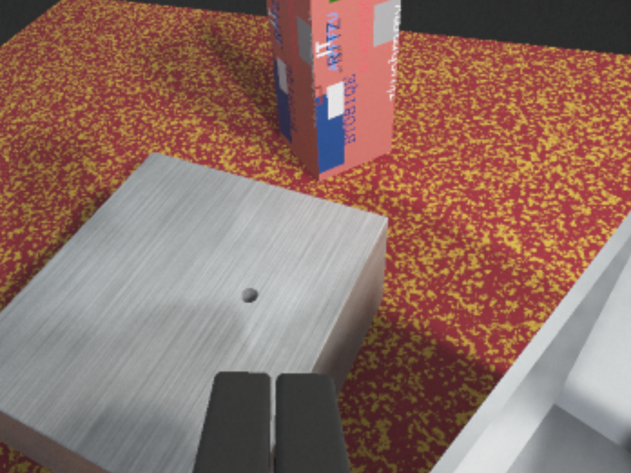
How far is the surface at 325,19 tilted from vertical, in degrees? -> 0°
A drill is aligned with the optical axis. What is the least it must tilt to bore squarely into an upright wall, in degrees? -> 48°
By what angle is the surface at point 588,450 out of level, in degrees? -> 0°
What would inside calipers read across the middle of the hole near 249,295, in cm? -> 0.6 centimetres
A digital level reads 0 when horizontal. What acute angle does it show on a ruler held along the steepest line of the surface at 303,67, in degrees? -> 90°
